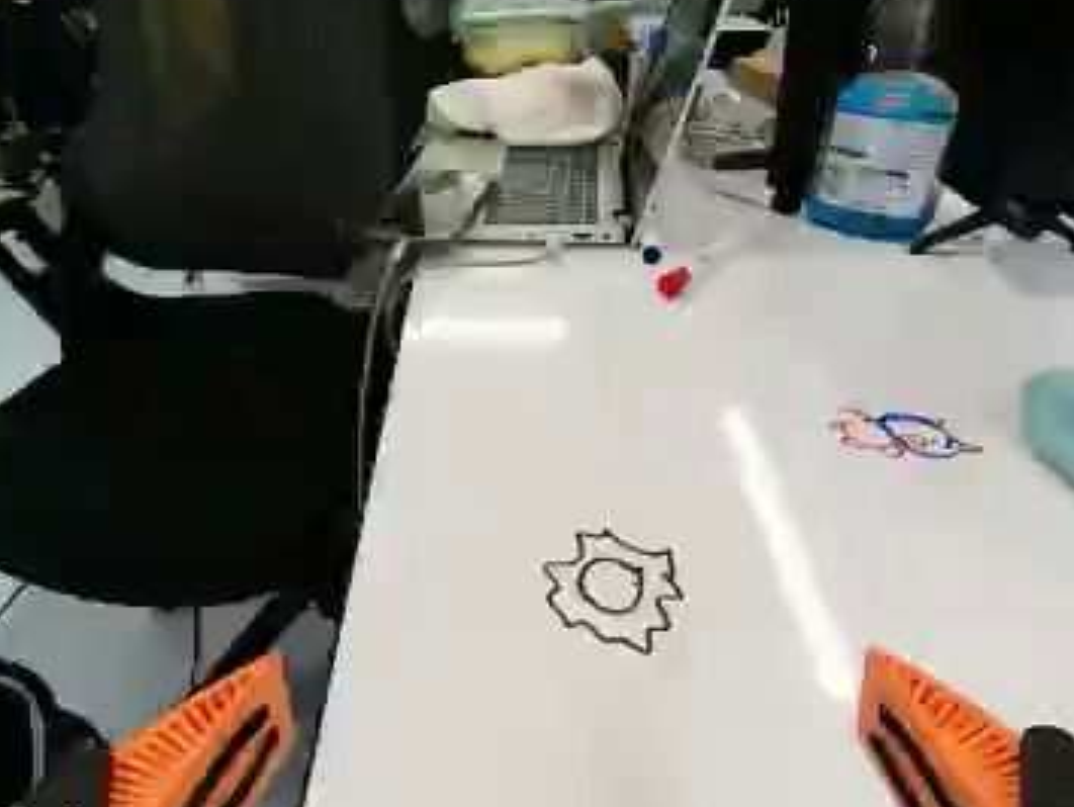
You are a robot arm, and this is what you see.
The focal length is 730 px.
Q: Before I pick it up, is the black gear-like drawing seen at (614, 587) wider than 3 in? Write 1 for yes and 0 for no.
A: 0
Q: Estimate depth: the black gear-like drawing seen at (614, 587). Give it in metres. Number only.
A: 0.320
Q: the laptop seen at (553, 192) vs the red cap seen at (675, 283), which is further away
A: laptop
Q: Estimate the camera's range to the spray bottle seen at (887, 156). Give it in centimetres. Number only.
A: 61.4
